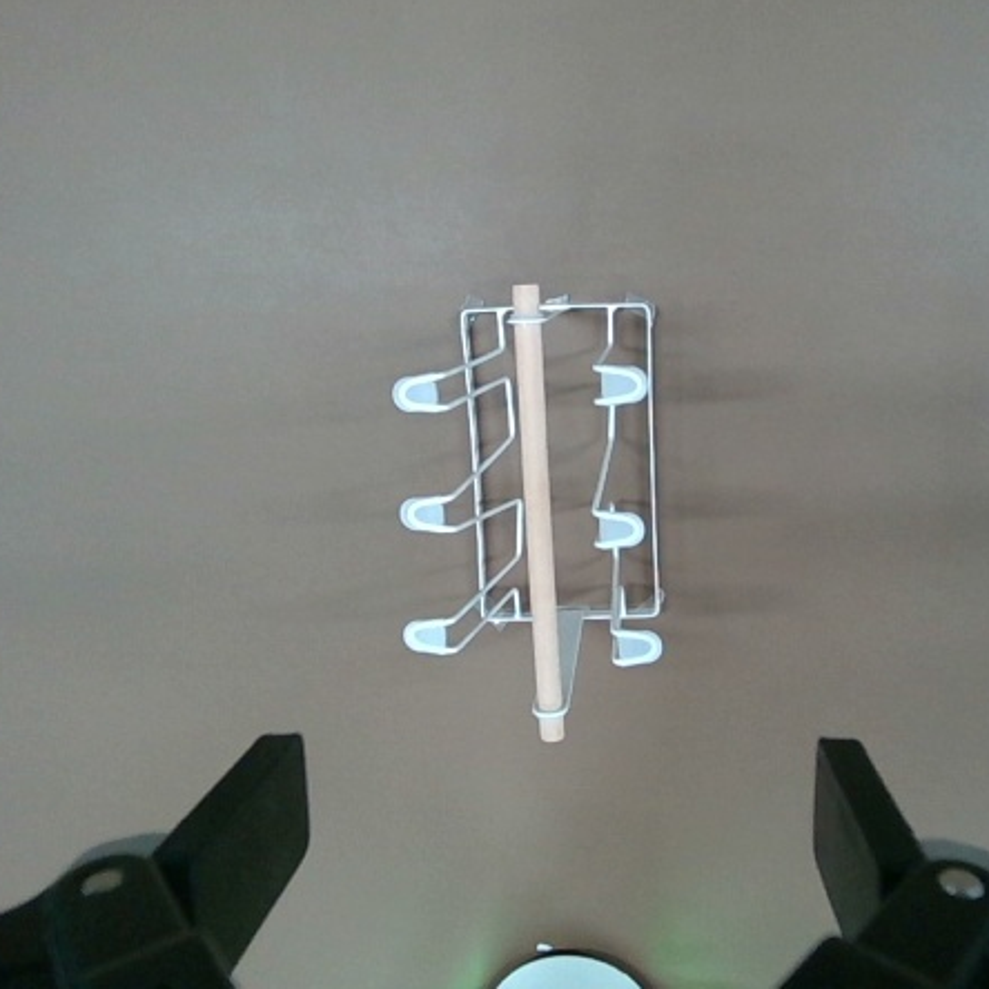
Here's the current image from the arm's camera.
Query: How big is the gap between the gripper tips and the wooden rod in centimeters? Just the number.
Result: 30.6
